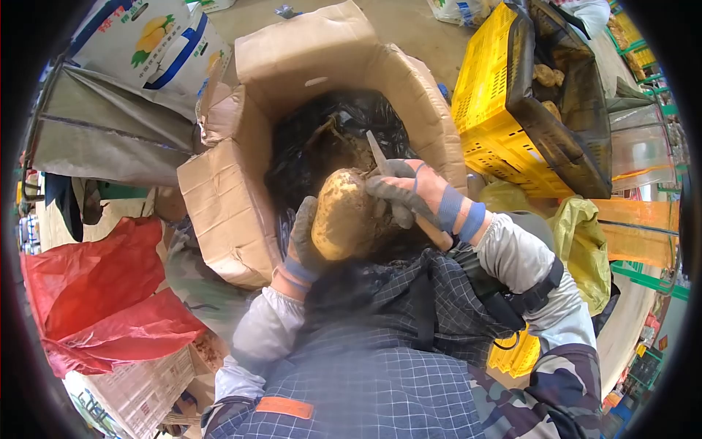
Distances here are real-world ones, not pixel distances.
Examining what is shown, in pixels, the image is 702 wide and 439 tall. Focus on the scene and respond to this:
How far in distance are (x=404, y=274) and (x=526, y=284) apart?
0.198 m

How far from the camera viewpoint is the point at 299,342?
0.341m

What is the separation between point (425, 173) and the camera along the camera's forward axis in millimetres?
257

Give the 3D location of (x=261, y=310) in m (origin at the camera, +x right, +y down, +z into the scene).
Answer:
(-0.145, 0.133, 0.309)

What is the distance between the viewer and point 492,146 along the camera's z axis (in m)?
0.499

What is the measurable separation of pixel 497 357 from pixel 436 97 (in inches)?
38.00

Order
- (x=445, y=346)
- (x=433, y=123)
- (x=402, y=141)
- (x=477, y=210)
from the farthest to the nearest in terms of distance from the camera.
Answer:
(x=402, y=141), (x=433, y=123), (x=445, y=346), (x=477, y=210)

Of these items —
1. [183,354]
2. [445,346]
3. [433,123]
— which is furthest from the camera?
[183,354]

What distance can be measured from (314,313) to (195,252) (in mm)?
273

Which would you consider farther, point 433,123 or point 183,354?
point 183,354

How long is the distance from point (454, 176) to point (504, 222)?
171 millimetres

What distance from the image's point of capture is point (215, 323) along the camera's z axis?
368mm

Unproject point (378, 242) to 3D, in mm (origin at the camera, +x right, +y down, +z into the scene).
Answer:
(54, 44, 527)

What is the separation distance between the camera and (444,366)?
0.207 meters

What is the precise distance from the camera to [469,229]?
0.796ft

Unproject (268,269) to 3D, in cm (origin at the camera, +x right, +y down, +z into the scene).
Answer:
(-14.6, 7.6, 35.3)

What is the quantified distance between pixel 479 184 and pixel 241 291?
2.594 feet

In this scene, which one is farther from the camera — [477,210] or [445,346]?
[445,346]

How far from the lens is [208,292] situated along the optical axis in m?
0.358

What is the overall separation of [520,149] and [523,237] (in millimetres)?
370

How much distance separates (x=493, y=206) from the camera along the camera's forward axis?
0.619m

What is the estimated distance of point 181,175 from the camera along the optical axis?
12.96 inches
